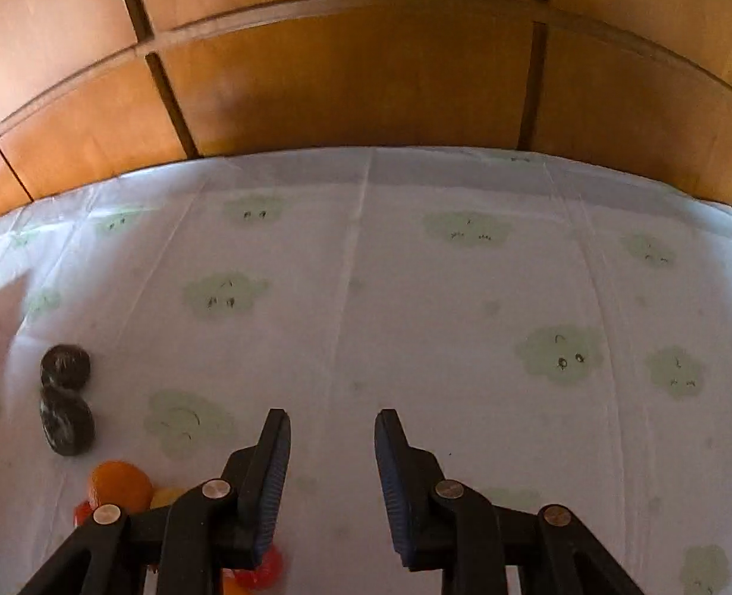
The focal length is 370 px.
Q1. From where the camera sits, does point (498, 413) lie nearer than point (396, 179)?
1: Yes
2: No
A1. 1

Q2. From where the camera sits, does point (420, 376) lie nearer than point (249, 111)?
1: No
2: Yes
A2. 2

Q3. From where the camera sits, does point (292, 269) lie nearer than point (499, 343)?
1: Yes
2: No
A3. 2

Q4. How far apart are point (420, 376) and point (292, 269) in real space, point to point?
1: 6.7 cm
2: 12.0 cm
A4. 2

